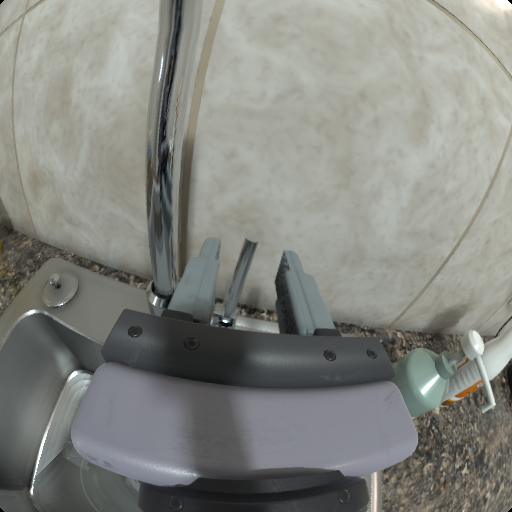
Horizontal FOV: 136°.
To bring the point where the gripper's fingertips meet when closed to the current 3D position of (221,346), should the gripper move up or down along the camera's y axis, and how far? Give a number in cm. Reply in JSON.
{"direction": "down", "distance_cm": 2.2}

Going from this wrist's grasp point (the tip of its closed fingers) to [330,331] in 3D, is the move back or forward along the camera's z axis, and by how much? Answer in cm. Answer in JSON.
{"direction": "back", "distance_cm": 7.0}

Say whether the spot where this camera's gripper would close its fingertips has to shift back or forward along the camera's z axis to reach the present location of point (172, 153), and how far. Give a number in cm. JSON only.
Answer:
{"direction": "back", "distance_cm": 4.7}

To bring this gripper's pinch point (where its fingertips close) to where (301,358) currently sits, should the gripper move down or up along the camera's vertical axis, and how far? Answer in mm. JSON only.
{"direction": "down", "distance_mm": 27}

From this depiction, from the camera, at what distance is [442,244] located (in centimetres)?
20.4

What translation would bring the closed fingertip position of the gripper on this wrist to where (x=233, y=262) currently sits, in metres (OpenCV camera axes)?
(-0.022, 0.004, 0.101)

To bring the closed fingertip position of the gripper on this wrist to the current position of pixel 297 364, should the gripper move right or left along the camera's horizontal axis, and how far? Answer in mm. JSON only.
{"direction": "right", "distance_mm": 17}

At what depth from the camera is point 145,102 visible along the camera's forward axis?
148 mm

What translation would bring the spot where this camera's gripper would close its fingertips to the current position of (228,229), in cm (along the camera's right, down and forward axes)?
(-2.4, -3.2, 7.4)

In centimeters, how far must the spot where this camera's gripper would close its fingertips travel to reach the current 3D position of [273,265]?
10.2

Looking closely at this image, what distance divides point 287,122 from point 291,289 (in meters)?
0.14

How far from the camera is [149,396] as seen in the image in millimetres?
39

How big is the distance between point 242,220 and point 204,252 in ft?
0.34

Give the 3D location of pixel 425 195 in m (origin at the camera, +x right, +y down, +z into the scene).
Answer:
(0.179, -0.064, 0.173)

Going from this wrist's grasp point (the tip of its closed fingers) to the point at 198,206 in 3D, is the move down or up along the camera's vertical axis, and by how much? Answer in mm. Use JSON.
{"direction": "up", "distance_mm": 55}

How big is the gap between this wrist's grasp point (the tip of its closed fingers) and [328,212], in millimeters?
103

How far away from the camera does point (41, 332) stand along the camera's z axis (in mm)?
197

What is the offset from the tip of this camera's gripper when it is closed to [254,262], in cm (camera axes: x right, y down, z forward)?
(0.3, 0.4, 9.8)

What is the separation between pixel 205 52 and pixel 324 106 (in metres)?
0.11

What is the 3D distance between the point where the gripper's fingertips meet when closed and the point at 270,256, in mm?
93
